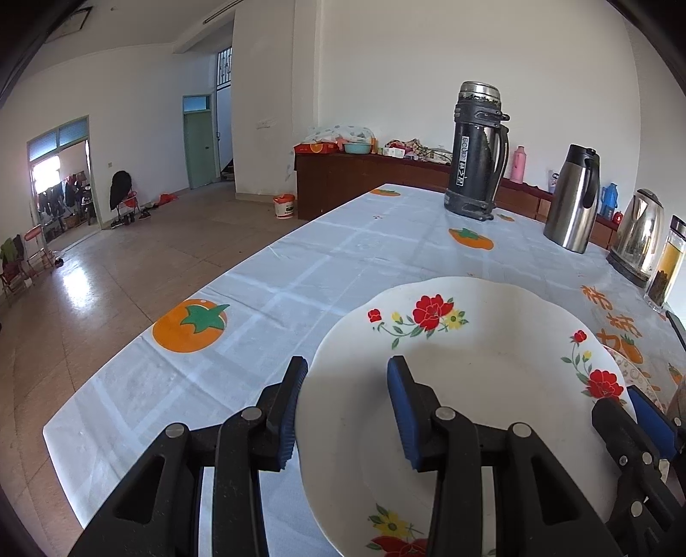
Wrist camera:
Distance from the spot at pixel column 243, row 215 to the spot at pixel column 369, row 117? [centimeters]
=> 193.0 cm
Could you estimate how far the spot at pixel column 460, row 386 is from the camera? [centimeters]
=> 13.0 cm
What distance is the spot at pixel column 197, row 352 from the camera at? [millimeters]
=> 202 mm
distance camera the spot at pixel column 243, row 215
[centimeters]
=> 307.7 cm
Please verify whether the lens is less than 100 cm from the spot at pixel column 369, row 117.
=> no
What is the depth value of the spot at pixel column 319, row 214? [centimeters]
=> 273.4 cm
